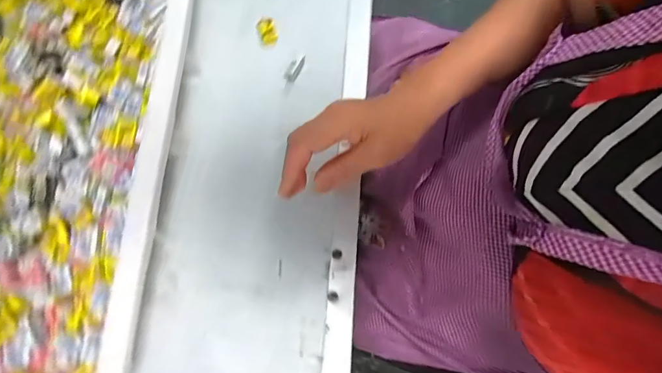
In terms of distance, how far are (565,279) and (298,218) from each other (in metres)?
0.23

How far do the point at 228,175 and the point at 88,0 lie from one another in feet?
0.71

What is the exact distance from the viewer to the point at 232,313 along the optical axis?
0.35 metres

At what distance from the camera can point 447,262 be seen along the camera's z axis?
1.191 ft

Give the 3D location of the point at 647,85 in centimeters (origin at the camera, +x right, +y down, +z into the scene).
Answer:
(15.5, -5.0, 18.7)

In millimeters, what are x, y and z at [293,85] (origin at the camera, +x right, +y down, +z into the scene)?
(-41, -109, 409)

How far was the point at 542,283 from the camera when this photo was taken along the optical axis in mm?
233

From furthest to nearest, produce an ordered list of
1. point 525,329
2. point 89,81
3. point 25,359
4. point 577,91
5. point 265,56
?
point 265,56 → point 89,81 → point 25,359 → point 525,329 → point 577,91

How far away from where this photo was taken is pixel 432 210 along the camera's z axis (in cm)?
37.5

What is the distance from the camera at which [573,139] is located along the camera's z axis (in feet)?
0.71

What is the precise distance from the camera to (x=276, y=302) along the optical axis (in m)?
0.36

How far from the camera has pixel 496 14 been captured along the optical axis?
1.103 ft

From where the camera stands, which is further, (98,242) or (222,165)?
(222,165)

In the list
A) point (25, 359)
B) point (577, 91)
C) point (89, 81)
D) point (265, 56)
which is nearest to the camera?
point (577, 91)

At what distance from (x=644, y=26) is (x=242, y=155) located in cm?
31.4

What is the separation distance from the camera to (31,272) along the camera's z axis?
0.32m

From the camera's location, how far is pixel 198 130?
1.203 feet

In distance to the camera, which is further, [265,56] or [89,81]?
[265,56]

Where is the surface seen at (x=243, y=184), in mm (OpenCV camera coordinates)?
(-86, -2, 373)

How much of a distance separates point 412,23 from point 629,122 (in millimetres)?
385

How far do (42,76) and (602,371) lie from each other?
470mm

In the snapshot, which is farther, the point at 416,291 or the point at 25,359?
the point at 416,291

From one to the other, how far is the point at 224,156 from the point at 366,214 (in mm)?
181
